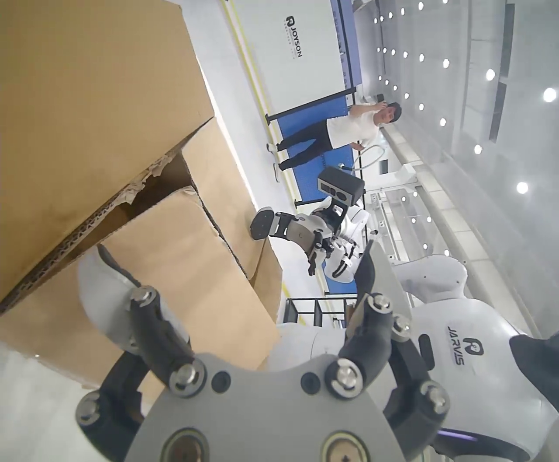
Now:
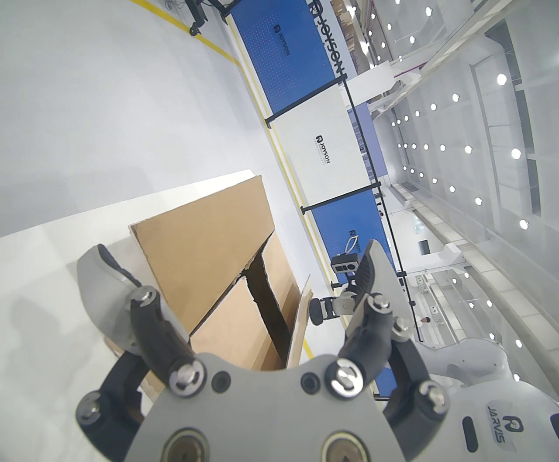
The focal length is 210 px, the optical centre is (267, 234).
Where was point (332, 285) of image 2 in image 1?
[295, 203]
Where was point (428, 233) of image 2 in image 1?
[389, 153]
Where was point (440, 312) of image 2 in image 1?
[386, 226]
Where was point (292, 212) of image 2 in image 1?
[255, 122]
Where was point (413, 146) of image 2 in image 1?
[392, 52]
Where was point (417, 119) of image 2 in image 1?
[401, 18]
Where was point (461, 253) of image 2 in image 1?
[415, 174]
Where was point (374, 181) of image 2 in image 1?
[350, 87]
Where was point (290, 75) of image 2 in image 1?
out of view
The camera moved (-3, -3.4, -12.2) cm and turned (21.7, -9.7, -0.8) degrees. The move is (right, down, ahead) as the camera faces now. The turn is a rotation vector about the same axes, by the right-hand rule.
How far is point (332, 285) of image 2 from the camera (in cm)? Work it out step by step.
In image 1: (295, 203)
Lens distortion: small
Corrected for the turn = (295, 203) rotated by (-21.7, 9.7, 0.8) degrees = (334, 285)
Parallax in x = 334 - 332 = 2 px, too small to triangulate
Depth ≈ 356.2 cm
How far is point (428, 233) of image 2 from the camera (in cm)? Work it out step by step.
In image 1: (389, 153)
Lens distortion: small
Corrected for the turn = (389, 153) rotated by (-21.7, 9.7, 0.8) degrees = (432, 234)
Parallax in x = 432 - 428 = 4 px, too small to triangulate
Depth ≈ 656.1 cm
